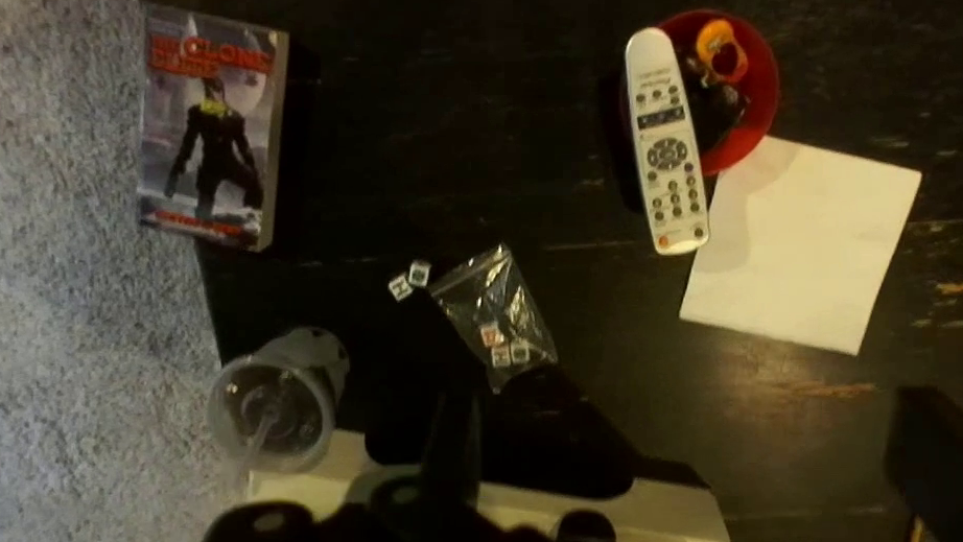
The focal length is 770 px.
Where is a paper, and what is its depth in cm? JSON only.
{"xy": [809, 212], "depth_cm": 65.1}
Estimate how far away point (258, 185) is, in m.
0.637
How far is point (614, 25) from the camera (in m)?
0.607
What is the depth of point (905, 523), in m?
0.757
